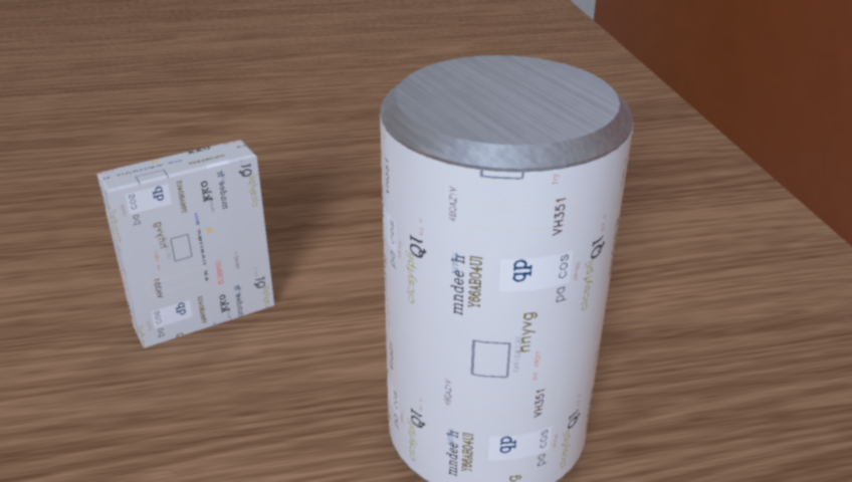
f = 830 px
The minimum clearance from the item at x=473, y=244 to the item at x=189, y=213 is 0.074 meters.
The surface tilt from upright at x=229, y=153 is 90°.
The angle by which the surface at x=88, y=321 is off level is 0°.
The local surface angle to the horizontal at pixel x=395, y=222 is 90°.
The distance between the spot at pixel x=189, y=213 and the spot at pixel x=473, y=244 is 0.136 meters.
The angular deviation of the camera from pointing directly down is 57°.
